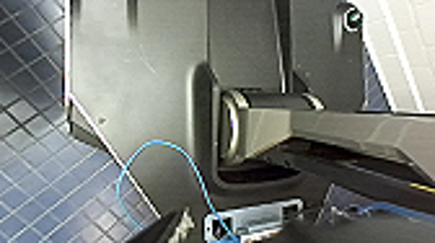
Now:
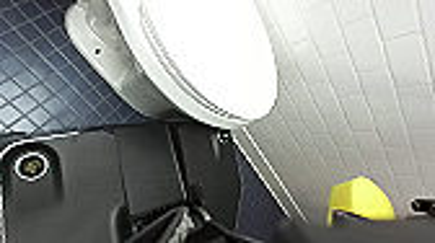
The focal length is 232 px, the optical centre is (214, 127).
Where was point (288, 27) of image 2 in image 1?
out of view
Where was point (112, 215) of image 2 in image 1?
[190, 69]
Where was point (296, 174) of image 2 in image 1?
out of view
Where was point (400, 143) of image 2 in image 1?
out of view
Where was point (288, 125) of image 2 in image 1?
out of view
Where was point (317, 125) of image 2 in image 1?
out of view
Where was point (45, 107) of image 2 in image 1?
out of view
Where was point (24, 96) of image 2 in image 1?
out of view
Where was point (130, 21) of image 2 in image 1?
out of view
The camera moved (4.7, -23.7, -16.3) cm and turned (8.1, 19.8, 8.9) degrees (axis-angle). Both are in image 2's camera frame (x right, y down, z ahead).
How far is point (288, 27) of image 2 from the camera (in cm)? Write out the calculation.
In image 1: out of view, so can't triangulate
Estimated depth ≈ 70.0 cm
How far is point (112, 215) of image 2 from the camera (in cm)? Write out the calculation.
In image 1: (190, 69)
Lens distortion: small
Without the rotation = (190, 69) rotated by (-8.1, -19.8, -8.9) degrees = (97, 110)
Disparity in y = 110 - 215 = -105 px
Pixels from centre = 110 - 127 = -17 px
Depth = (focal length * move down - pixels from centre * move ahead) / disparity = (232 * (-23.7) - (-17) * (-16.3)) / (-105) = (-5498.4 - 277.1) / (-105) = -5775.5 / (-105) = 55.0 cm
